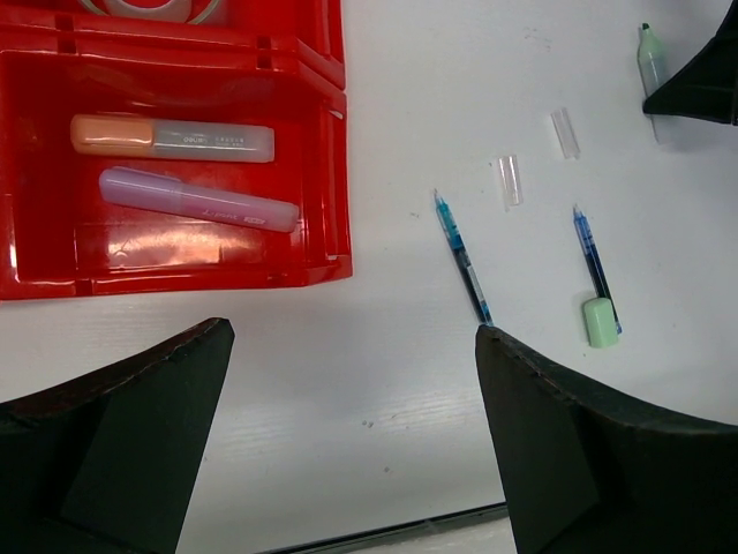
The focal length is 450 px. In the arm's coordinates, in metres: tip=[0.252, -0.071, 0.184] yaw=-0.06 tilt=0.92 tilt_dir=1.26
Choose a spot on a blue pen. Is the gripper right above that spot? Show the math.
Blue pen: pixel (442, 208)
Where the gripper would land: (282, 304)
Offset right in the picture ≈ 0.119 m
Offset up in the picture ≈ 0.071 m
Picture right, in the arm's axes = (cos(yaw), sin(yaw)) = (cos(-0.06), sin(-0.06)) = (0.998, -0.060)
Picture up, in the arm's axes = (-sin(yaw), cos(yaw)) = (0.060, 0.998)
Move = offset right × picture right + offset up × picture up = 0.119 × (0.998, -0.060) + 0.071 × (0.060, 0.998) = (0.123, 0.064) m
New position = tip + move = (0.252, -0.071) + (0.123, 0.064) = (0.375, -0.007) m
Distance to move = √(0.123² + 0.064²) = 0.139 m
Lined up (within 0.02 m)? 0.139 ≥ 0.02, so no
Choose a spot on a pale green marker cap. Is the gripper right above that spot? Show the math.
Pale green marker cap: pixel (597, 311)
Where the gripper would land: (282, 304)
Offset right in the picture ≈ 0.262 m
Offset up in the picture ≈ -0.008 m
Picture right, in the arm's axes = (cos(yaw), sin(yaw)) = (cos(-0.06), sin(-0.06)) = (0.998, -0.060)
Picture up, in the arm's axes = (-sin(yaw), cos(yaw)) = (0.060, 0.998)
Move = offset right × picture right + offset up × picture up = 0.262 × (0.998, -0.060) + (-0.008) × (0.060, 0.998) = (0.261, -0.024) m
New position = tip + move = (0.252, -0.071) + (0.261, -0.024) = (0.513, -0.095) m
Distance to move = √(0.261² + (-0.024)²) = 0.262 m
Lined up (within 0.02 m)? 0.262 ≥ 0.02, so no
